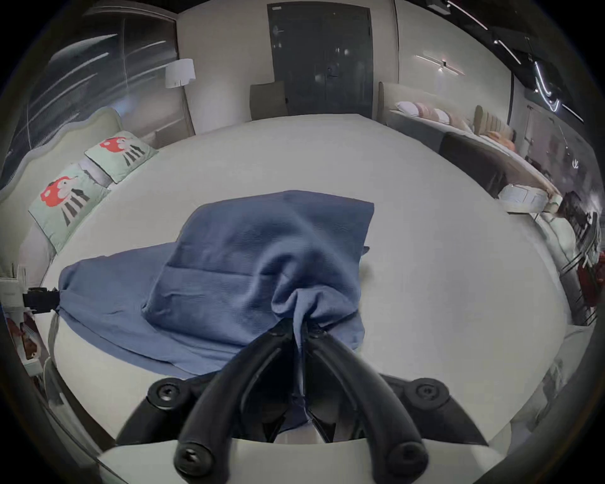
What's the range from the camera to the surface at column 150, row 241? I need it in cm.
roughly 21.7 cm

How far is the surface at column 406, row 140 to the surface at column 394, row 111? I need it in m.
roughly 2.178 m

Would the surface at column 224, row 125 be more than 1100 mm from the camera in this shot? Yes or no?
yes

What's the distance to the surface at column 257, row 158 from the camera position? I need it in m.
roughly 0.399 m

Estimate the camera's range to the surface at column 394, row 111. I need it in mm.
roughly 1851 mm

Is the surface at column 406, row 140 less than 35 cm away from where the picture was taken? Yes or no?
no

